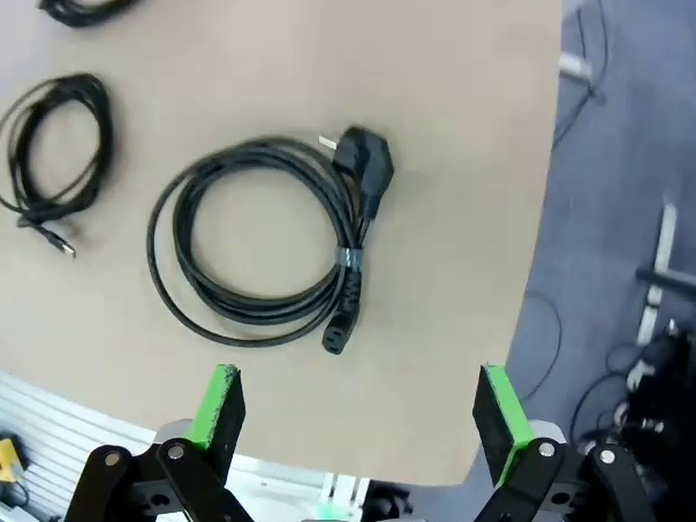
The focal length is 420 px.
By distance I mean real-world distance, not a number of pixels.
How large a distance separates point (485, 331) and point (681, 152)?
1443 millimetres

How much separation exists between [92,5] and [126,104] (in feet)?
0.41

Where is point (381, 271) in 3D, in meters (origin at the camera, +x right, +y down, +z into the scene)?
(0.026, 0.008, 0.312)

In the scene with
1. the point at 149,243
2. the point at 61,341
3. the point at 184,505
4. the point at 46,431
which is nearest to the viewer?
the point at 184,505

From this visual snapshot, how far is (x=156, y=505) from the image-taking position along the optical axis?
0.282ft

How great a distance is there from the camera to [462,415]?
0.33m

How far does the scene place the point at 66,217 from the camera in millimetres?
316

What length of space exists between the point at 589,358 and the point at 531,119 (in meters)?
1.27

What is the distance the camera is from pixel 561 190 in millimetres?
1174

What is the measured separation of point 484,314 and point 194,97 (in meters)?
0.29

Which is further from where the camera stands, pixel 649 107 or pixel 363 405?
pixel 649 107

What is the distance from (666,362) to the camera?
3.969 ft

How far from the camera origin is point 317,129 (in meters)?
0.30

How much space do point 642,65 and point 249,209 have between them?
1.50 metres

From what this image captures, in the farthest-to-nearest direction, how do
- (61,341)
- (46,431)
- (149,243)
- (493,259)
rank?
(46,431) → (61,341) → (493,259) → (149,243)

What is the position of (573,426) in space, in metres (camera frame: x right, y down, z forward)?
(0.832, 0.605, 1.286)

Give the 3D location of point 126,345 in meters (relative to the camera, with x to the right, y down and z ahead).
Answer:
(-0.198, 0.074, 0.329)

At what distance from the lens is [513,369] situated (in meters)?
1.27

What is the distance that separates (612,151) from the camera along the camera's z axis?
1142 mm

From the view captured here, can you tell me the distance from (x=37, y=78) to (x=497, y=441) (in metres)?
0.47

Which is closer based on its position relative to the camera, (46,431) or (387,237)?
(387,237)

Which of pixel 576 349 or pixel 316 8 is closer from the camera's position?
pixel 316 8

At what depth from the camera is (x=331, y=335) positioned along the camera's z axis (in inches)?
11.02
